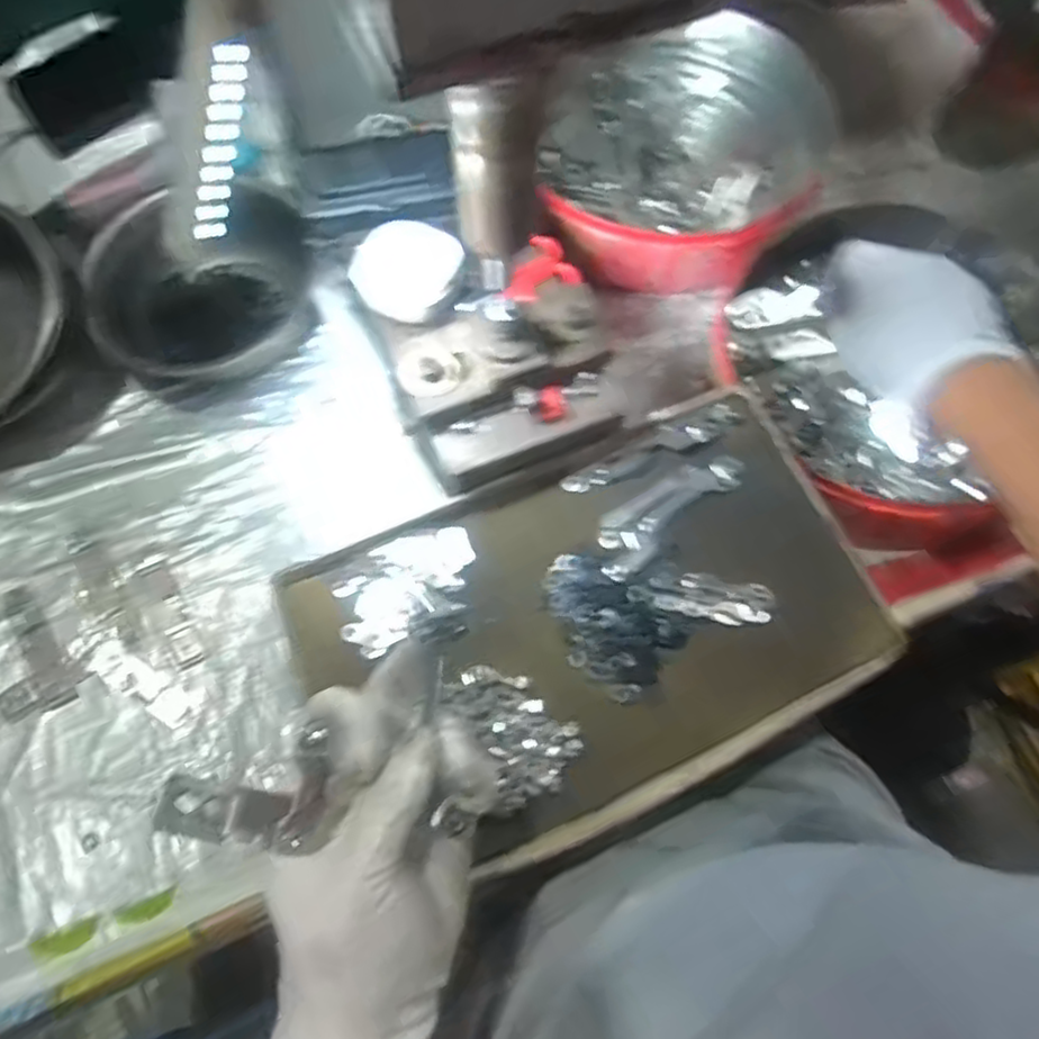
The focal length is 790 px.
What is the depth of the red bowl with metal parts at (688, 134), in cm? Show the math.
Edge pixels: (537, 149), (835, 147)
Actual size ≈ 24.0 cm
Size in pixels = √((835 - 537)² + (149 - 147)²) = 298 px
Depth = focal length × actual size / size in pixels = 790 × 24.0 / 298 = 63.6 cm
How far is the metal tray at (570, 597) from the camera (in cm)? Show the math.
Edge pixels: (304, 694), (803, 469)
Actual size ≈ 30.4 cm
Size in pixels = √((803 - 304)² + (694 - 469)²) = 547 px
Depth = focal length × actual size / size in pixels = 790 × 30.4 / 547 = 43.9 cm
